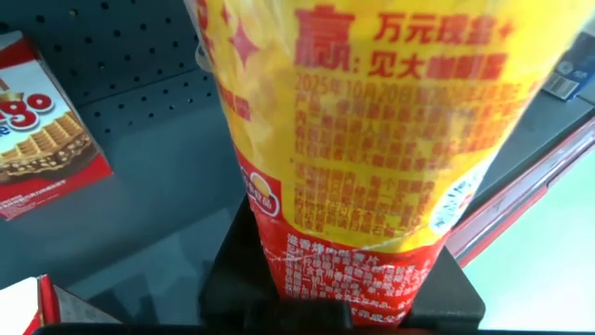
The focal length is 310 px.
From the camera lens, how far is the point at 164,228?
0.28m

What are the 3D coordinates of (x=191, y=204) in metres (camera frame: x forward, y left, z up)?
(0.296, 0.105, -0.033)

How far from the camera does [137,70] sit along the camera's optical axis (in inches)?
11.71

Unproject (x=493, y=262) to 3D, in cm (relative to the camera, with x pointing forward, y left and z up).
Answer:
(126.2, -78.7, -38.1)

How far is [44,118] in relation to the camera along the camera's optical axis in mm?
226

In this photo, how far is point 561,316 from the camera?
1124mm

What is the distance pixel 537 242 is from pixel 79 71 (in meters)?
1.65

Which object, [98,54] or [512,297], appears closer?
[98,54]

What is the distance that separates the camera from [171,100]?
339 millimetres

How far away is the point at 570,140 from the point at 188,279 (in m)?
0.50

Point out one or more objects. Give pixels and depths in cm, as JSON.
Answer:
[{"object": "red-and-white box", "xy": [42, 140], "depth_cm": 23.2}]

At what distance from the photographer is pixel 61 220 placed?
0.27 metres

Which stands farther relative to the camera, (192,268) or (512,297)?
(512,297)

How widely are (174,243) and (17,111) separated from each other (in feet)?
0.48

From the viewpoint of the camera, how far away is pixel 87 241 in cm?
26.0

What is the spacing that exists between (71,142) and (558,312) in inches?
60.44

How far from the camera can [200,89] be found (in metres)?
0.36

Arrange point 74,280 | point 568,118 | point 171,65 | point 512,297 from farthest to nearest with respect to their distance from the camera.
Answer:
point 512,297, point 568,118, point 171,65, point 74,280
